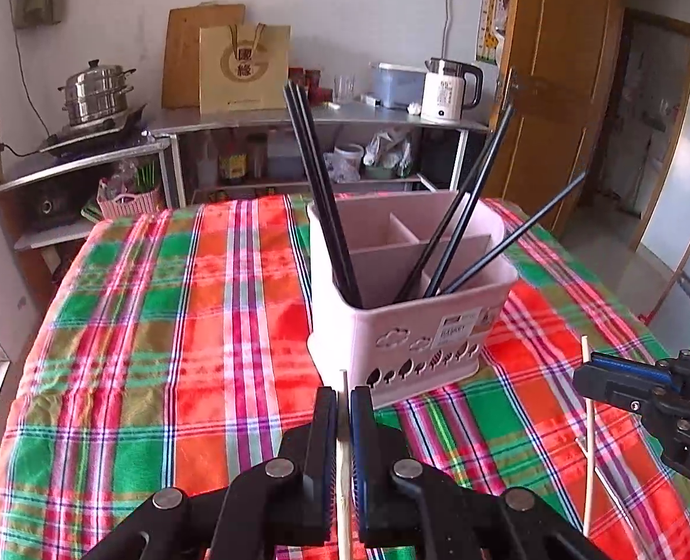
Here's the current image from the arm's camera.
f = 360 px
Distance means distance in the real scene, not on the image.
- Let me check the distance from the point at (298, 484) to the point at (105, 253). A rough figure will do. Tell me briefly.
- 49 cm or so.
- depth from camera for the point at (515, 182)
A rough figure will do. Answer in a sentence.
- The point at (515, 182) sits about 144 cm away.
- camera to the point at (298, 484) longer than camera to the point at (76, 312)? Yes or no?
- no
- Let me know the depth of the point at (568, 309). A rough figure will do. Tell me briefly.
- 40 cm, roughly.
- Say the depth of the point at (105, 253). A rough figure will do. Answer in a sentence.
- The camera is 43 cm from the point at (105, 253).
